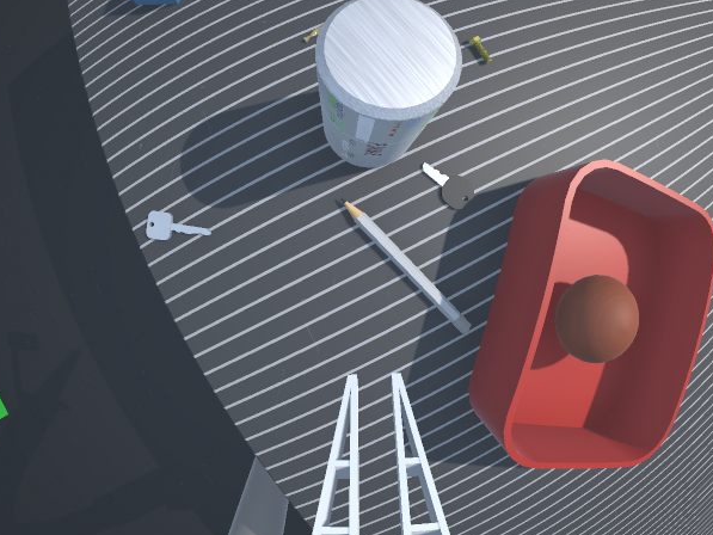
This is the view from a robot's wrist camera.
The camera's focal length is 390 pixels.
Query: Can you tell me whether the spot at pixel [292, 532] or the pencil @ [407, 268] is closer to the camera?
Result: The pencil @ [407, 268].
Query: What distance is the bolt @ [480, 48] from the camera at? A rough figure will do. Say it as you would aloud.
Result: Twenty-six centimetres.
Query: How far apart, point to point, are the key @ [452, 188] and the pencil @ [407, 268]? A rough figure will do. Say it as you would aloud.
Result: Seven centimetres.
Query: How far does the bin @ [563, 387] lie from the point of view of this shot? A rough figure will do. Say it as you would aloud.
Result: Twenty-nine centimetres.
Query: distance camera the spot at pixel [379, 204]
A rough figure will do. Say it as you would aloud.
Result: Twenty-seven centimetres.
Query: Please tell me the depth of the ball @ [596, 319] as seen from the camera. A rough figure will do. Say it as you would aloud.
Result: Twenty-three centimetres.
